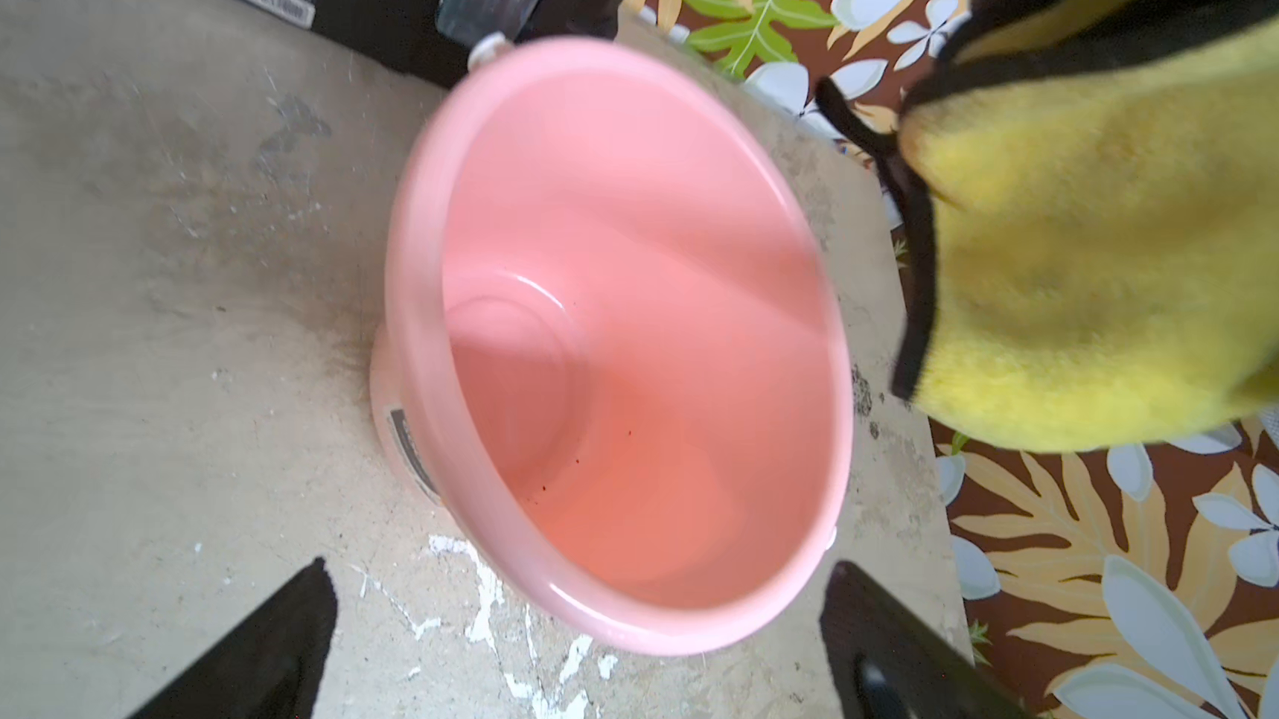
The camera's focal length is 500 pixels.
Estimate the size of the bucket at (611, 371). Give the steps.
Actual size ≈ 20.3 cm
Edge pixels: (579, 630), (660, 63)
Apparent size = sqrt((660 - 579)^2 + (630 - 63)^2) = 573 px
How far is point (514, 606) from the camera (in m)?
0.31
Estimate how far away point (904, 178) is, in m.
0.18
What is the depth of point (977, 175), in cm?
16.2
